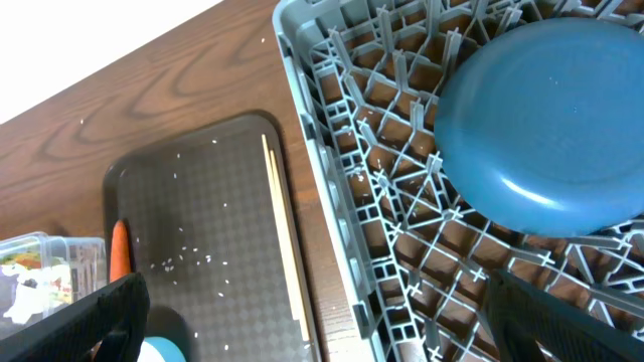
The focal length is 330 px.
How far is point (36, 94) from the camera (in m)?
0.572
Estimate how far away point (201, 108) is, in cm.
48.5
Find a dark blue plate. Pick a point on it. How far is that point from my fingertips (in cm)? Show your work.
Where the fingertips would meet: at (318, 299), depth ≈ 9.5 cm
Dark blue plate: at (539, 117), depth ≈ 26.2 cm
Forward = object depth - fingertip depth = 26.2 - 9.5 = 16.7 cm
Right of the fingertips ≈ 17.9 cm
Down from the fingertips ≈ -8.5 cm
Straight-line distance = sqrt(forward^2 + right^2 + down^2) = sqrt(16.7^2 + 17.9^2 + (-8.5)^2) = 25.9 cm
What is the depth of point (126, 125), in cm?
52.4
